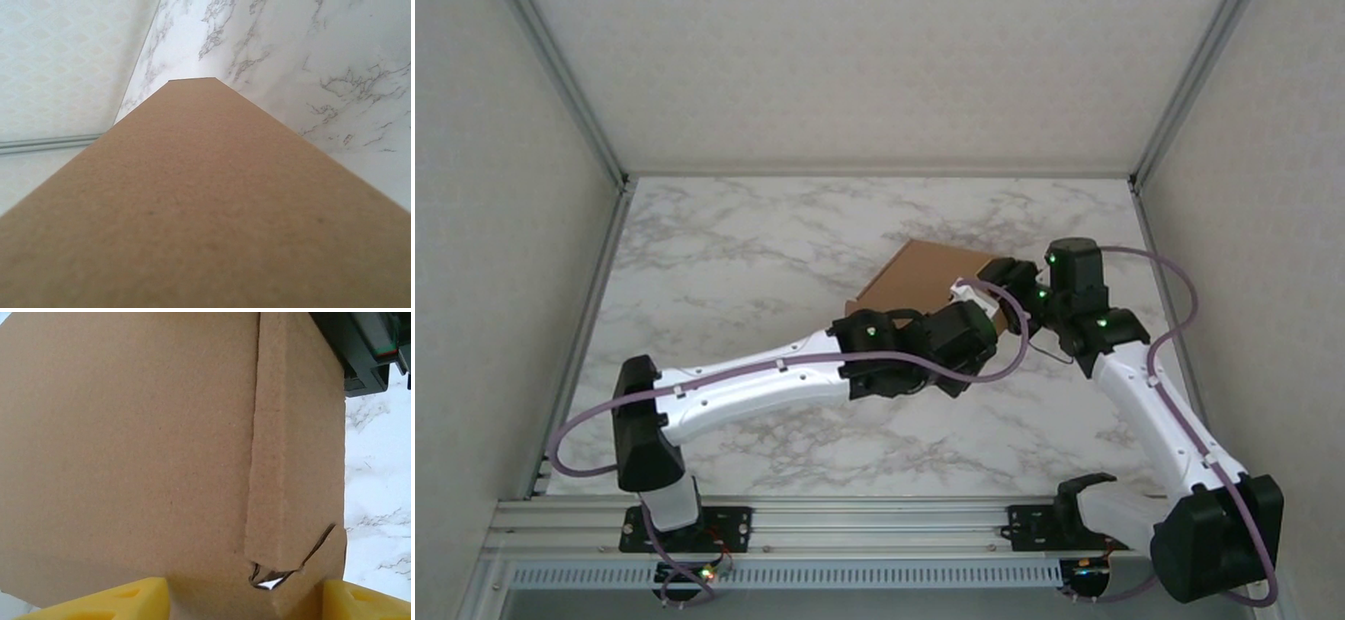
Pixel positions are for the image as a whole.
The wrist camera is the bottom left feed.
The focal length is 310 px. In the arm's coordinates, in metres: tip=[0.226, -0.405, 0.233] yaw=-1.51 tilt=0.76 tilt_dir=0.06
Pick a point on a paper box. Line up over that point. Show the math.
Paper box: at (149, 445)
Going straight down, the gripper lands at: (245, 595)
Error right in the image: about -0.032 m
Error up in the image: about 0.049 m
Image right, in the arm's axes = (cos(yaw), sin(yaw)) = (cos(-1.51), sin(-1.51)) = (0.061, -0.998)
Image up, in the arm's axes = (-sin(yaw), cos(yaw)) = (0.998, 0.061)
Move = error right * image right + error up * image up = -0.032 * (0.061, -0.998) + 0.049 * (0.998, 0.061) = (0.047, 0.035) m
Goal = tip + move = (0.226, -0.405) + (0.047, 0.035) = (0.273, -0.370) m
Distance to move = sqrt(0.047^2 + 0.035^2) = 0.059 m
Lined up to begin with (within 0.02 m)? 0.059 >= 0.02, so no
